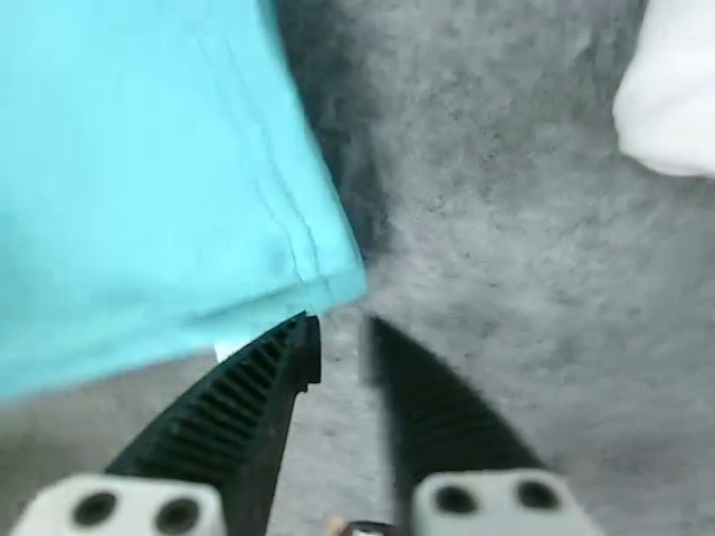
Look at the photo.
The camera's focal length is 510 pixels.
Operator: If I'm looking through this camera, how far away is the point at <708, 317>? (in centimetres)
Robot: around 17.2cm
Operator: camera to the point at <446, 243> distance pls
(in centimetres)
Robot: around 16.4cm
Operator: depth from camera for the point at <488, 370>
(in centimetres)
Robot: around 18.7cm
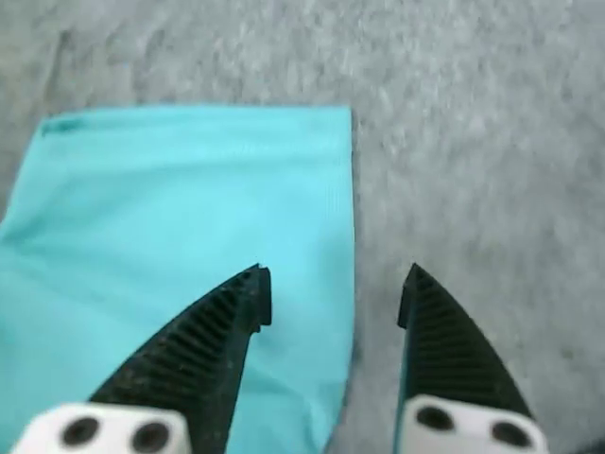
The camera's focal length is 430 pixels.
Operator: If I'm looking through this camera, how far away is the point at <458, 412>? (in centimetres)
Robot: around 7.7cm
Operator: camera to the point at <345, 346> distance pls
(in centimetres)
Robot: around 17.7cm
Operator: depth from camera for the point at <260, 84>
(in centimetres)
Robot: around 14.5cm
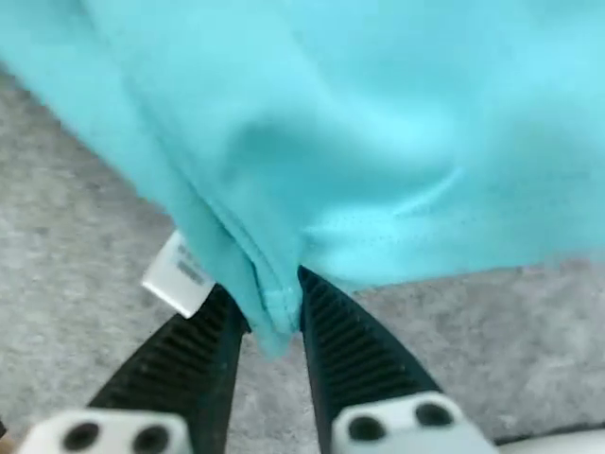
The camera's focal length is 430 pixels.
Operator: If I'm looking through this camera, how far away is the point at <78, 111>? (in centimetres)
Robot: around 11.6cm
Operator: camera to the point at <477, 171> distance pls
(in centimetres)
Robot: around 12.1cm
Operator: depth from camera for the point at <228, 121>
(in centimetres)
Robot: around 11.6cm
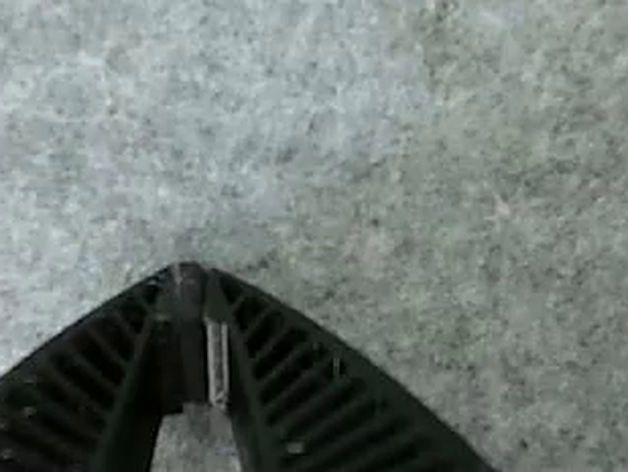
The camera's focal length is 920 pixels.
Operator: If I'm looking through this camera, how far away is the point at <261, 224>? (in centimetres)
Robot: around 11.8cm
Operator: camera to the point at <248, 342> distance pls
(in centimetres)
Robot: around 10.9cm
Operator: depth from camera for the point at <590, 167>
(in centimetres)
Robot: around 12.0cm
